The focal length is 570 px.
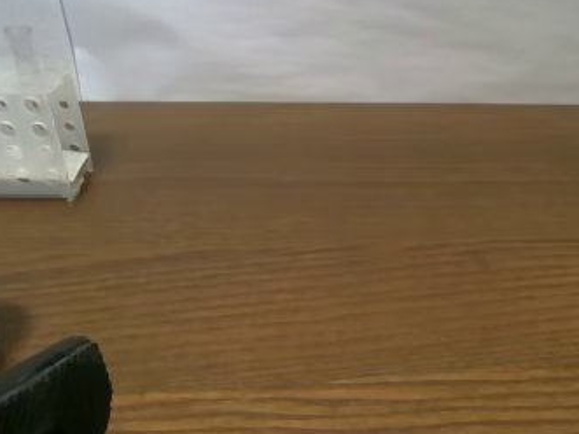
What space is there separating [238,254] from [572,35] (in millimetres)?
442

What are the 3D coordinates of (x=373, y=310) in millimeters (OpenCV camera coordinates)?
(54, 59, 359)

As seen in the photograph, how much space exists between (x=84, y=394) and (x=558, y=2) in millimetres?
611

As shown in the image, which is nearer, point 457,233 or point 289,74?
point 457,233

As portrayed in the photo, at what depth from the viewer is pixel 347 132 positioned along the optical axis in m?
0.57

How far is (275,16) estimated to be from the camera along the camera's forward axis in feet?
1.89

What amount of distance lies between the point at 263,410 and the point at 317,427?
1.18 inches

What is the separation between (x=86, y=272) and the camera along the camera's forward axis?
40.0 cm

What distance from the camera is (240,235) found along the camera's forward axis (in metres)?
0.43

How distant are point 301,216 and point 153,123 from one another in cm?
21.8

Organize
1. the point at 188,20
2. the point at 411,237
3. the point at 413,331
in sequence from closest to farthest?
the point at 413,331 → the point at 411,237 → the point at 188,20

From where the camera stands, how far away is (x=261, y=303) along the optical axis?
1.207ft

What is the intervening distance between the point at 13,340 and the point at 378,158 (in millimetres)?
315

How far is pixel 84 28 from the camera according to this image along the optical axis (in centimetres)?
58.8

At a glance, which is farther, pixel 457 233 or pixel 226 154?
pixel 226 154

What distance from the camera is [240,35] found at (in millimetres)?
588

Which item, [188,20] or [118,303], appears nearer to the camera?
[118,303]

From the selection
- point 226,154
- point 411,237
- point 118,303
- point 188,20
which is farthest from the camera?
point 188,20

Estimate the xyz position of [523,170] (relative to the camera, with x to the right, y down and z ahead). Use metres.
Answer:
(0.216, -0.043, 0.500)

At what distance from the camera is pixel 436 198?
0.46m

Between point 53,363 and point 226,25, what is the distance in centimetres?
53.3

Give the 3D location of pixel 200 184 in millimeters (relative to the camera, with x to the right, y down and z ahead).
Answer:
(-71, -27, 488)

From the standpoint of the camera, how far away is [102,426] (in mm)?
105
